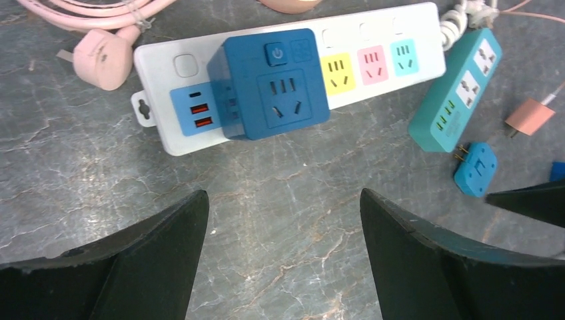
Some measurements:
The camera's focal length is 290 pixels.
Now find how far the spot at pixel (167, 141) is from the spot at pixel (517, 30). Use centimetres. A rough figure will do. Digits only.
51
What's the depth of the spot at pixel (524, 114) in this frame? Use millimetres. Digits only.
403
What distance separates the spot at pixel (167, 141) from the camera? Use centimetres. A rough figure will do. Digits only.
20
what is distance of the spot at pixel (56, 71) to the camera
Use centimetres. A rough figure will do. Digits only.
20
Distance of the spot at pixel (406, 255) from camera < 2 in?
No.
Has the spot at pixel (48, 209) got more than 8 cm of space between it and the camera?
Yes.
